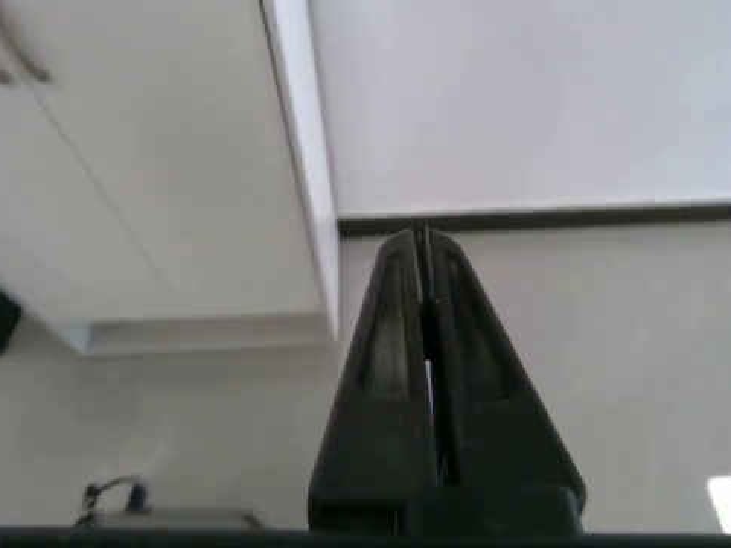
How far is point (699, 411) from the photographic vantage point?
103.7cm

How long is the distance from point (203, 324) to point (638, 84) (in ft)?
3.602

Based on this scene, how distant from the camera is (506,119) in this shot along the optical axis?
1.093 m

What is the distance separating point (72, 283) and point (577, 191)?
1195mm

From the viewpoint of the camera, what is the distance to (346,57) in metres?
0.958

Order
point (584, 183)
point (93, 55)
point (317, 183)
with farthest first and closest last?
point (584, 183) → point (317, 183) → point (93, 55)

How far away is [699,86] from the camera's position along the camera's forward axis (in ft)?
3.323

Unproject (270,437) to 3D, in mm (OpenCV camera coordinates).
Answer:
(-203, 352, 1076)

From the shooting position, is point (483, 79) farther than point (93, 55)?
Yes

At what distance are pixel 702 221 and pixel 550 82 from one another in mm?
629

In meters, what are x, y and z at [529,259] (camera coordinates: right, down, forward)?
(0.415, -0.037, 1.244)

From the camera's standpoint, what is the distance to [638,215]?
1.320m

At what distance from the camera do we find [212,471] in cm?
105.0

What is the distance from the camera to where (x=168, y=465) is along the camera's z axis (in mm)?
1055

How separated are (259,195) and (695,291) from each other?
1.068m

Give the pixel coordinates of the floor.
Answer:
(631, 379)

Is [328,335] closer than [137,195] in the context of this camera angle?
No

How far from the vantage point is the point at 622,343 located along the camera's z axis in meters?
1.132
